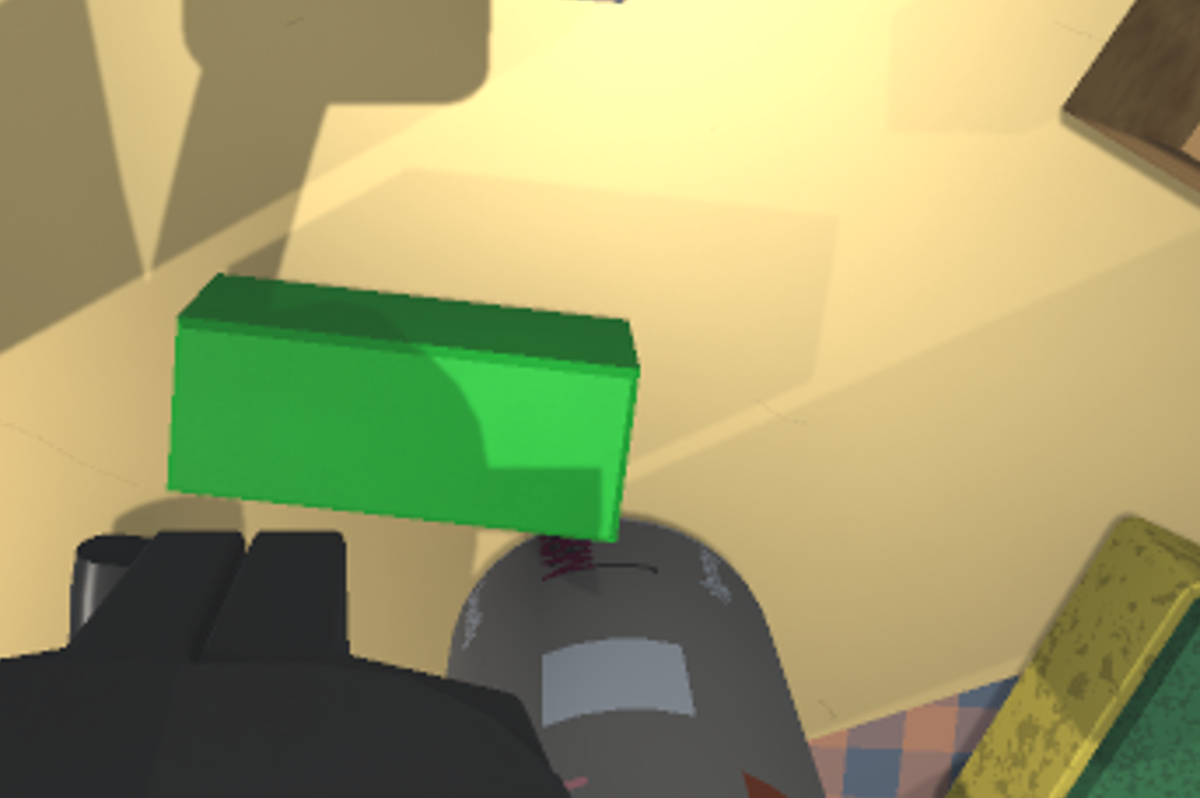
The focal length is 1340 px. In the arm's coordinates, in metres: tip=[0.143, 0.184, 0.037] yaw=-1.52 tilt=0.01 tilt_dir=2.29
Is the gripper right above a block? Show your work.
Block: at (404, 407)
Spot straight below the gripper: (320, 441)
Gap right in the picture ≈ 0.011 m
Gap up in the picture ≈ 0.005 m
Picture right, in the arm's axes = (cos(yaw), sin(yaw)) = (cos(-1.52), sin(-1.52)) = (0.051, -0.999)
Picture up, in the arm's axes = (-sin(yaw), cos(yaw)) = (0.999, 0.051)
Move = gap right * picture right + gap up * picture up = 0.011 * (0.051, -0.999) + 0.005 * (0.999, 0.051) = (0.006, -0.011) m
New position = tip + move = (0.143, 0.184) + (0.006, -0.011) = (0.149, 0.173) m
Distance to move = sqrt(0.006^2 + (-0.011)^2) = 0.013 m
Lined up (within 0.02 m)? 0.013 < 0.02, so yes
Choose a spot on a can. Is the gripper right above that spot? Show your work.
Can: at (680, 736)
Spot straight below the gripper: (320, 441)
Gap right in the picture ≈ 0.047 m
Gap up in the picture ≈ -0.022 m
Picture right, in the arm's axes = (cos(yaw), sin(yaw)) = (cos(-1.52), sin(-1.52)) = (0.051, -0.999)
Picture up, in the arm's axes = (-sin(yaw), cos(yaw)) = (0.999, 0.051)
Move = gap right * picture right + gap up * picture up = 0.047 * (0.051, -0.999) + (-0.022) * (0.999, 0.051) = (-0.020, -0.048) m
New position = tip + move = (0.143, 0.184) + (-0.020, -0.048) = (0.123, 0.136) m
Distance to move = sqrt((-0.020)^2 + (-0.048)^2) = 0.052 m
Lined up (within 0.02 m)? 0.052 >= 0.02, so no
